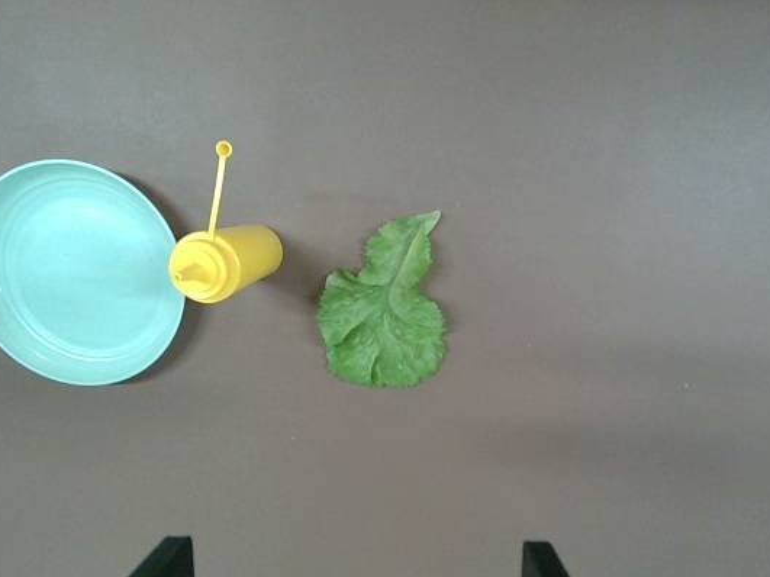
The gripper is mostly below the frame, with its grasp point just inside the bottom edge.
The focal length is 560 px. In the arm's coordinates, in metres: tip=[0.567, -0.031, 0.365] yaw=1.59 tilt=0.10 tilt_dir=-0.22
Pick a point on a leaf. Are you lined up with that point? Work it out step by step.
Leaf: pixel (382, 328)
Going straight down, the gripper lands at: (392, 330)
Error right in the image ≈ -0.010 m
Error up in the image ≈ 0.002 m
Image right, in the arm's axes = (cos(yaw), sin(yaw)) = (cos(1.59), sin(1.59)) = (-0.019, 1.000)
Image up, in the arm's axes = (-sin(yaw), cos(yaw)) = (-1.000, -0.019)
Move = error right × image right + error up × image up = -0.010 × (-0.019, 1.000) + 0.002 × (-1.000, -0.019) = (-0.002, -0.010) m
New position = tip + move = (0.567, -0.031) + (-0.002, -0.010) = (0.565, -0.041) m
Distance to move = √((-0.002)² + (-0.010)²) = 0.010 m
Lined up (within 0.02 m)? 0.010 < 0.02, so yes
